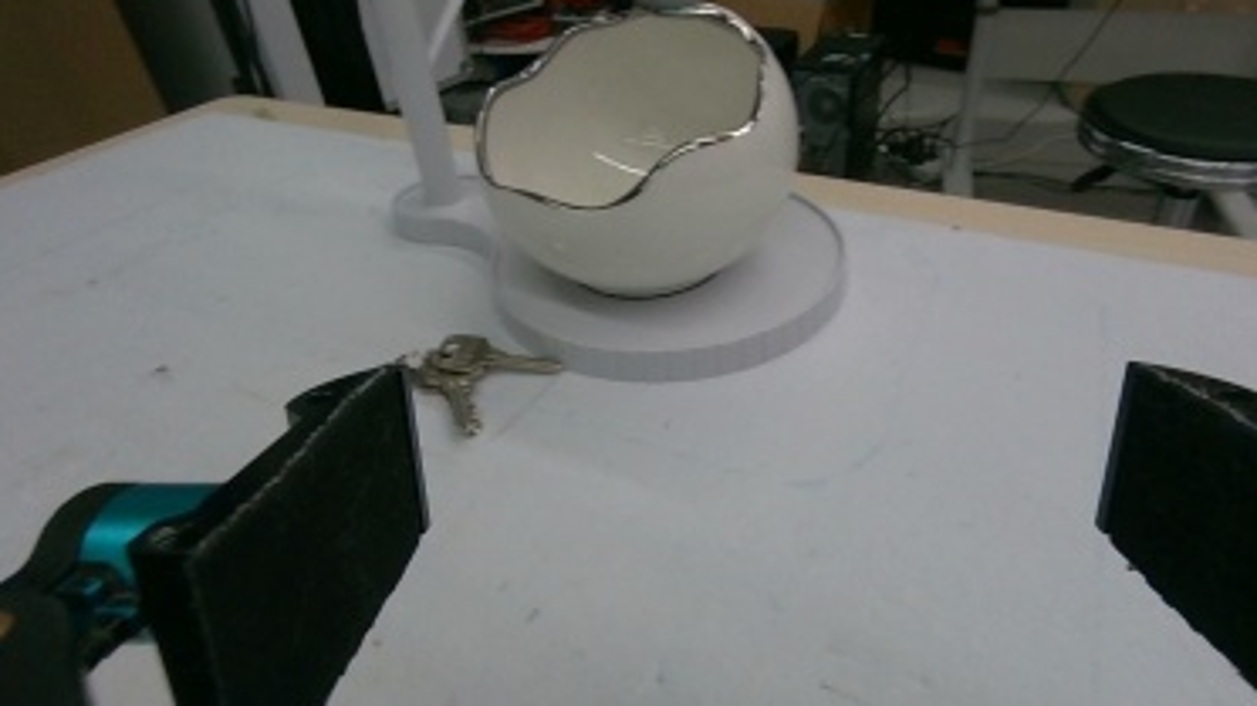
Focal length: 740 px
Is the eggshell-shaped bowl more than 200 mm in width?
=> no
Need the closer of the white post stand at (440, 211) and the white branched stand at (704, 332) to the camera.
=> white branched stand
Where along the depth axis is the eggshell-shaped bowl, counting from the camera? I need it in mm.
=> 357
